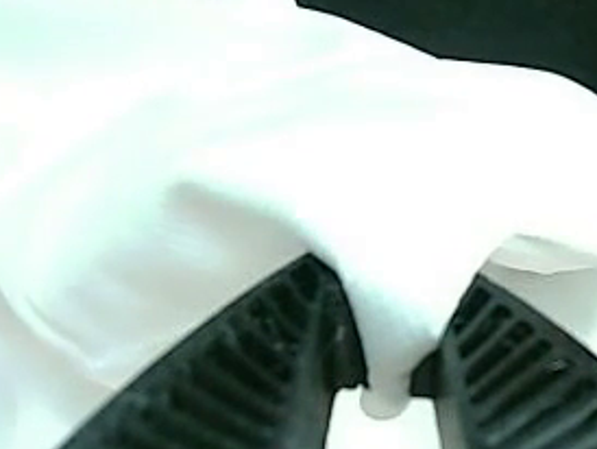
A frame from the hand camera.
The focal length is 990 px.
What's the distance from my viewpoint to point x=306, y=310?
Approx. 0.118 meters.

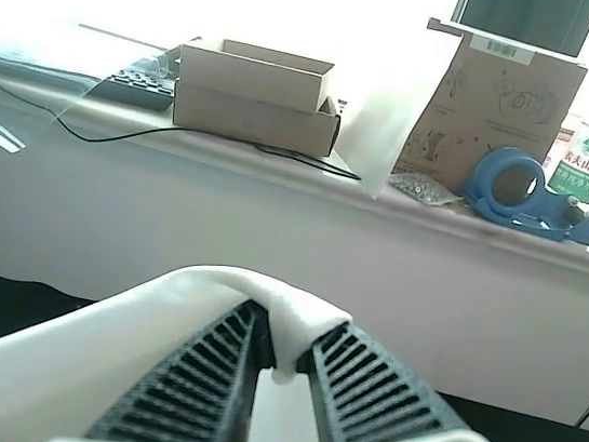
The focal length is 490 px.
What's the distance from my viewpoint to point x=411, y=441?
Approx. 0.079 meters.

